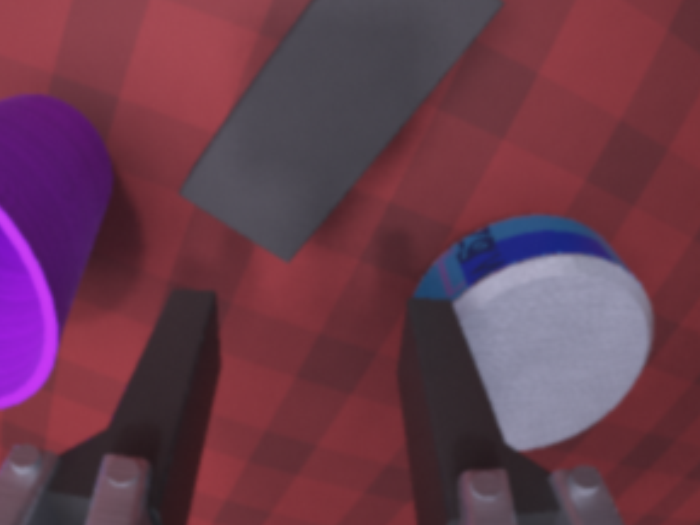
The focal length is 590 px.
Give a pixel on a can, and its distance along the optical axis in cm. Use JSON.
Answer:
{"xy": [546, 322], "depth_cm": 17.4}

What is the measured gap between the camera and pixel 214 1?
15.4 cm

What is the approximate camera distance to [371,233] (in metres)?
0.20

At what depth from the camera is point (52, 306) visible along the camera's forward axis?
0.378 ft

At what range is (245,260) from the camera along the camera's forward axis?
0.653ft

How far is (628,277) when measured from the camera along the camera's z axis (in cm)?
17.1

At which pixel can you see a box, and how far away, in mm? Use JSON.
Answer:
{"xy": [340, 85], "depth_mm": 147}
